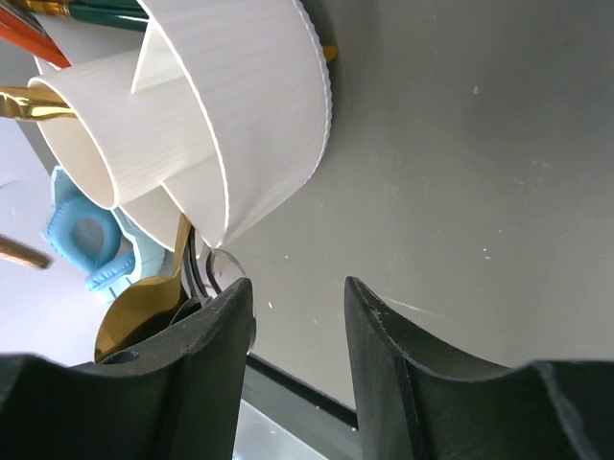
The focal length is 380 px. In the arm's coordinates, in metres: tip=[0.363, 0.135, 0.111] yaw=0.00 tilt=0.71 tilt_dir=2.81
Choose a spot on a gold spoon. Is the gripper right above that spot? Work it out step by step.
Gold spoon: pixel (26, 104)
Going straight down, the gripper lands at: (408, 186)
Gap right in the image: about -0.126 m
Gap up in the image: about 0.052 m
Image right, in the arm's axes = (cos(yaw), sin(yaw)) = (cos(0.00), sin(0.00)) = (1.000, 0.000)
Image up, in the arm's axes = (-sin(yaw), cos(yaw)) = (0.000, 1.000)
Move = gap right * image right + gap up * image up = -0.126 * (1.000, 0.000) + 0.052 * (0.000, 1.000) = (-0.126, 0.052) m
Target = tip + move = (0.363, 0.135) + (-0.126, 0.052) = (0.237, 0.187) m
Length of the move = sqrt((-0.126)^2 + 0.052^2) = 0.136 m
Lined up (within 0.02 m)? 0.136 >= 0.02, so no
